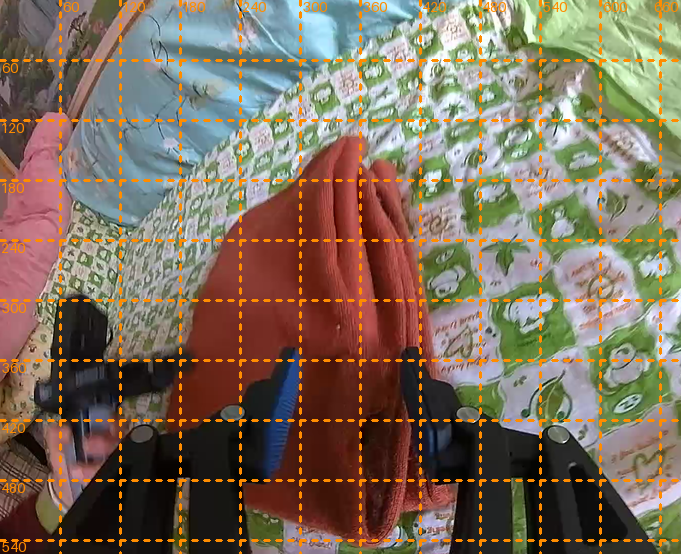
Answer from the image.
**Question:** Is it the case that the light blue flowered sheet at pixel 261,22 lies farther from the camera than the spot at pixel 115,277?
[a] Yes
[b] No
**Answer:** b

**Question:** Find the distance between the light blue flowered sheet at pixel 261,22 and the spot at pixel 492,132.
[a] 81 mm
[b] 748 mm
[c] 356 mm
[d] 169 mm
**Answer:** c

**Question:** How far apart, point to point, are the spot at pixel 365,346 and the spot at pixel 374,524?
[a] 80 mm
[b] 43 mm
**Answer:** a

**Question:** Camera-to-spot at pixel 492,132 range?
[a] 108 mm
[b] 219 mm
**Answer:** b

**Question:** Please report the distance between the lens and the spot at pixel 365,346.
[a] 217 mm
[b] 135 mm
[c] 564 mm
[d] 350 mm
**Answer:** b

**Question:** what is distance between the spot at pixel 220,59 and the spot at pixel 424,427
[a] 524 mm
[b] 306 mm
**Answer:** a

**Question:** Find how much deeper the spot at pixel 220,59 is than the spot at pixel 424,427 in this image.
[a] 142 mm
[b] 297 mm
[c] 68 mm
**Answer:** b

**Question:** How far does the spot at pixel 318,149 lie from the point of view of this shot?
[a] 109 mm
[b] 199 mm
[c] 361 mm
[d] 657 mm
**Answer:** c

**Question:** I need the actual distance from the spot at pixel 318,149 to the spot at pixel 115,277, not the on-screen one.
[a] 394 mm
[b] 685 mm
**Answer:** b

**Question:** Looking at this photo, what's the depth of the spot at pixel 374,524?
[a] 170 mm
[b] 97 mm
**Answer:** b

